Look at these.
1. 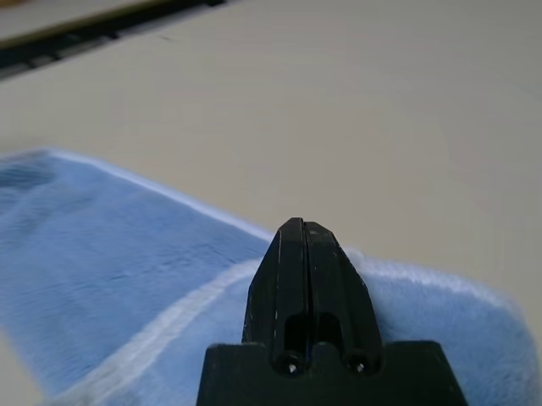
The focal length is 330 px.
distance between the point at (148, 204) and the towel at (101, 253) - 0.041 meters
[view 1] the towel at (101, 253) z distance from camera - 0.183 meters
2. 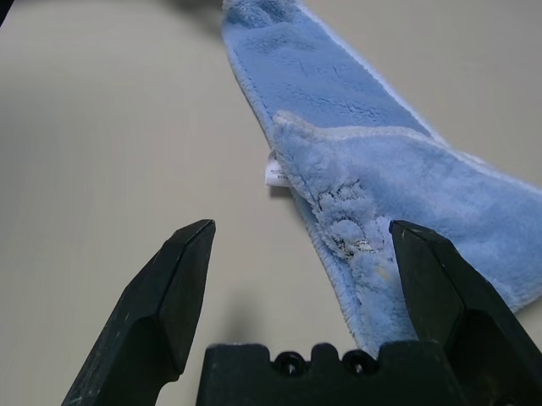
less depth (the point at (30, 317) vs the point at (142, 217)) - the point at (30, 317)
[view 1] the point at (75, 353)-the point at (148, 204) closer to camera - the point at (75, 353)
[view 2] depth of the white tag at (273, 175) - 0.194 meters
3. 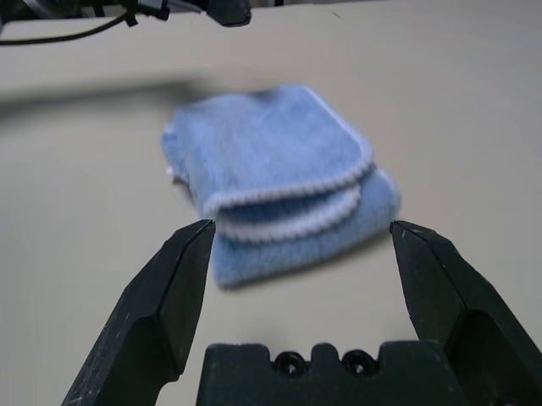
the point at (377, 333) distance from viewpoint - 0.171 meters
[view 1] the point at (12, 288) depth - 0.174 meters
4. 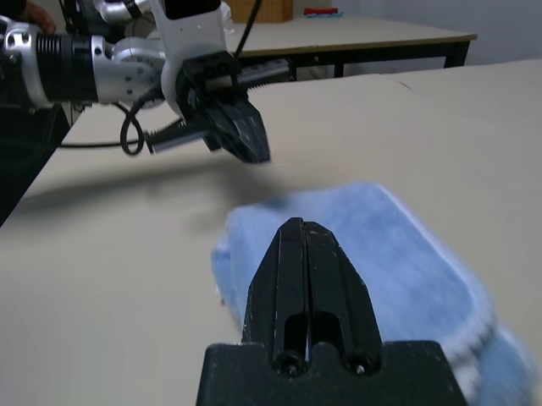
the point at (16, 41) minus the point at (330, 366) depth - 0.215 meters
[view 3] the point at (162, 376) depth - 0.085 meters
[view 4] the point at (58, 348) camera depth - 0.199 meters
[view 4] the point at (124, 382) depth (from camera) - 0.178 meters
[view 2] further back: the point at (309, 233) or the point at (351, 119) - the point at (351, 119)
